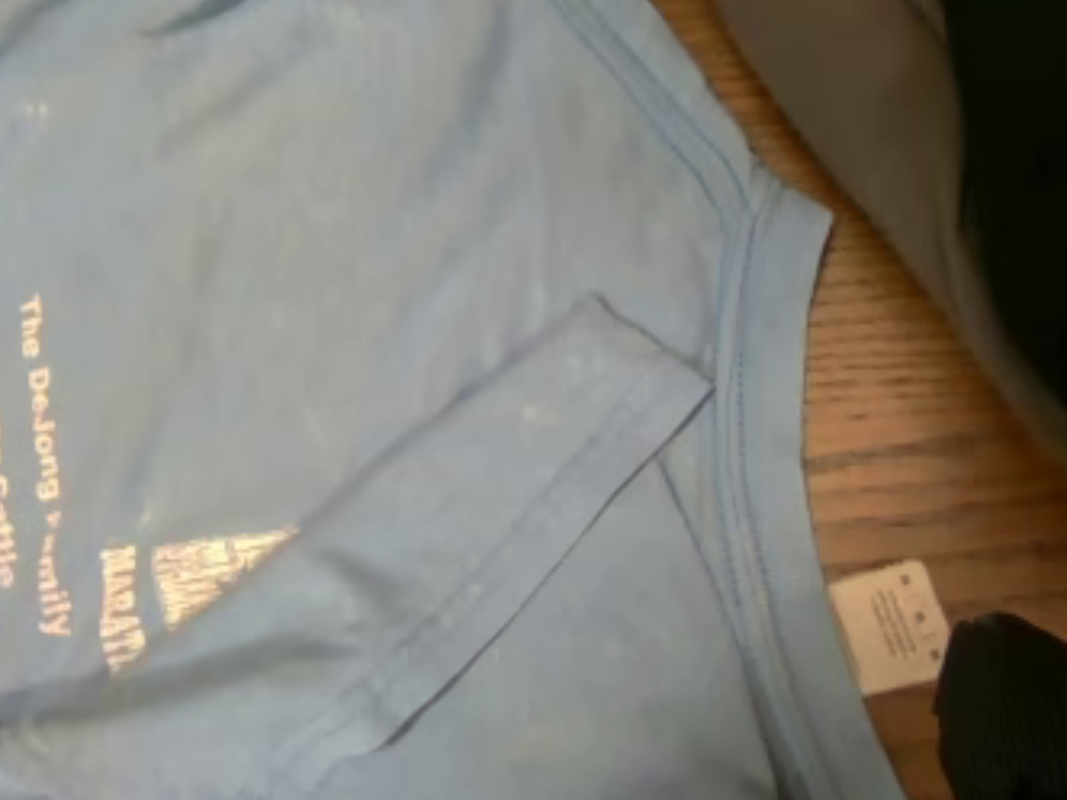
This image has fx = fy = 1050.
Width across the white tag located at (x=885, y=599), please. [centimetres] No need to be exact.
Answer:
2 centimetres
Can you measure the grey garment located at (x=840, y=46) to the white tag located at (x=885, y=599)?
[1] 26 centimetres [2] 13 centimetres [3] 3 centimetres [4] 7 centimetres
Answer:
2
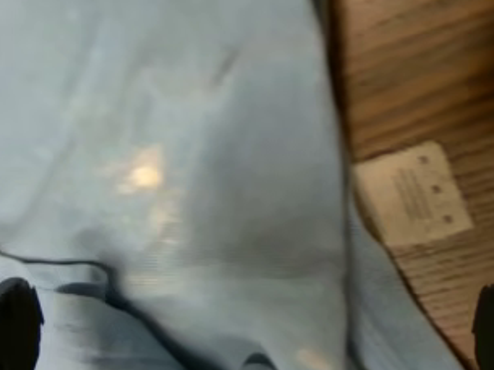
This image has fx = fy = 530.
Can you measure the white tag located at (x=413, y=200) to the grey garment located at (x=101, y=127)?
[1] 5 centimetres [2] 3 centimetres [3] 9 centimetres
Answer:
3
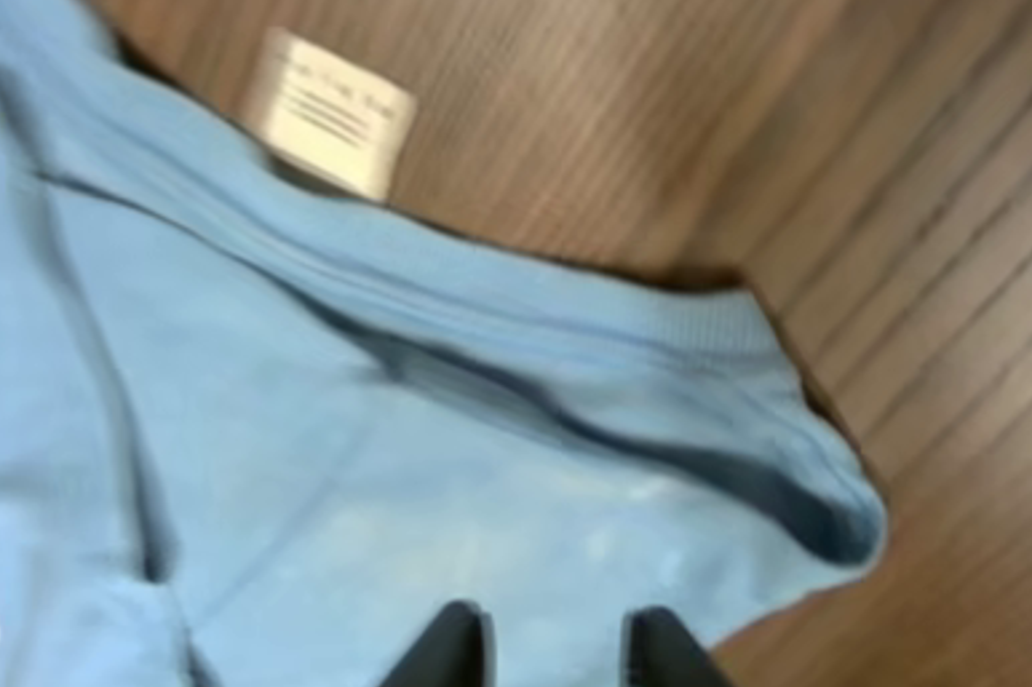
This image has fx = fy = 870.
Can you measure the white tag located at (x=332, y=113) to the cloth located at (x=153, y=418)?
[1] 9 centimetres [2] 13 centimetres
Answer:
1
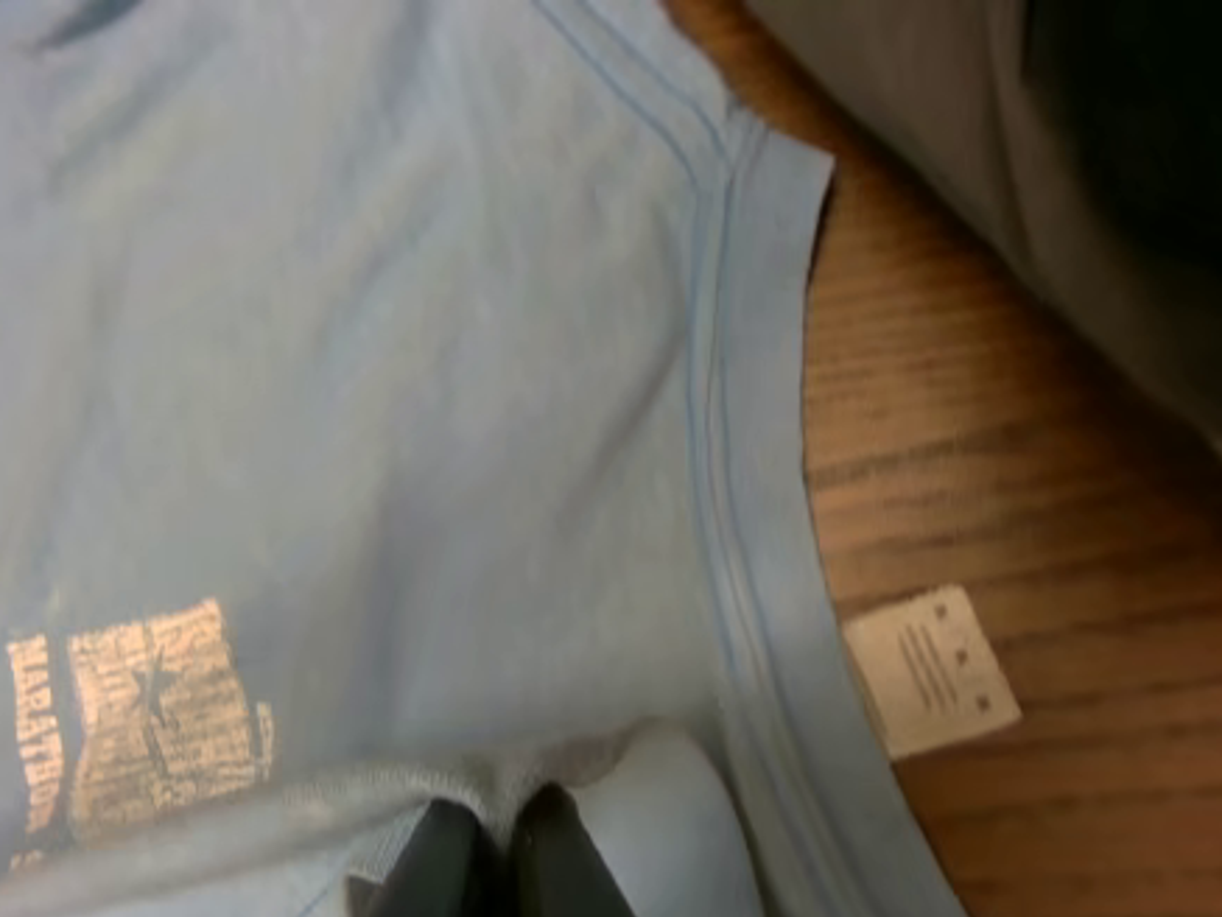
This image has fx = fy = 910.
Can you measure the grey garment located at (x=913, y=60) to the cloth located at (x=205, y=431)?
[1] 8 centimetres [2] 17 centimetres
Answer:
2
